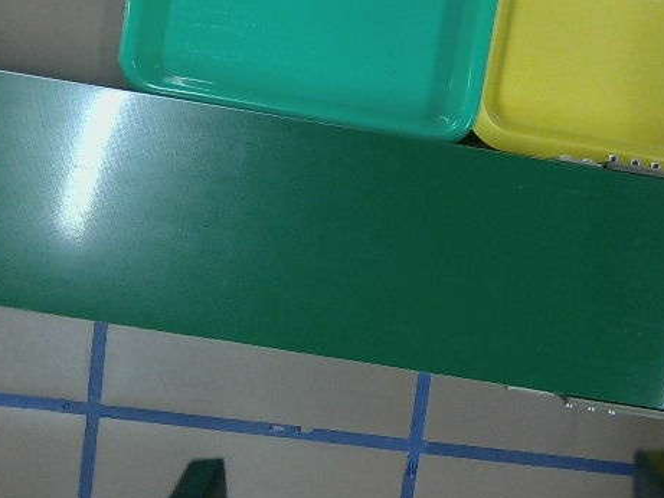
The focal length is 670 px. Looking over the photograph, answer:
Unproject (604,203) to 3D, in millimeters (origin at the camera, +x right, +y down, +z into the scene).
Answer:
(175, -29, 420)

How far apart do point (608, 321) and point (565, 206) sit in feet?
0.264

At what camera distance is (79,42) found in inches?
19.37

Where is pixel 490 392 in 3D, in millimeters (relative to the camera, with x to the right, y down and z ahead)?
(120, 109, 505)

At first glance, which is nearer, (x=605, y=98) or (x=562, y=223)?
(x=562, y=223)

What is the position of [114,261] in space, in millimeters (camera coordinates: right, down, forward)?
(-138, 8, 438)

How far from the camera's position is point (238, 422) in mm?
516

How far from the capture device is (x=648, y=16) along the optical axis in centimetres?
47.1

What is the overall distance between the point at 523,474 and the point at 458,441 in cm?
5.7

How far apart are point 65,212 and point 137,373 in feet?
0.468

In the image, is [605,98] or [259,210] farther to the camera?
[605,98]

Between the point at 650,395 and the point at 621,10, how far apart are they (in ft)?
0.897

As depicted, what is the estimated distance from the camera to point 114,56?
19.37 inches

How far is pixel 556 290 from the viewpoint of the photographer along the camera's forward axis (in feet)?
1.398

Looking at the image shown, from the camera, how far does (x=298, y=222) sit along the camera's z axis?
0.431m

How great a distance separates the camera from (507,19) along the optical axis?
1.549ft

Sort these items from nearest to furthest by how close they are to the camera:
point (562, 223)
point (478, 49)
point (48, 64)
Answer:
point (562, 223)
point (478, 49)
point (48, 64)

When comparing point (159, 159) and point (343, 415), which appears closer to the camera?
point (159, 159)

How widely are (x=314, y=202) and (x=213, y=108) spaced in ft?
0.285

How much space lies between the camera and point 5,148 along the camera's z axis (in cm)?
43.5

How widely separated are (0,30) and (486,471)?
48.5 cm

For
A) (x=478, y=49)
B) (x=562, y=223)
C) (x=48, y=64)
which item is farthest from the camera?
(x=48, y=64)

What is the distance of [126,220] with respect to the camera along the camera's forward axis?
1.431 ft
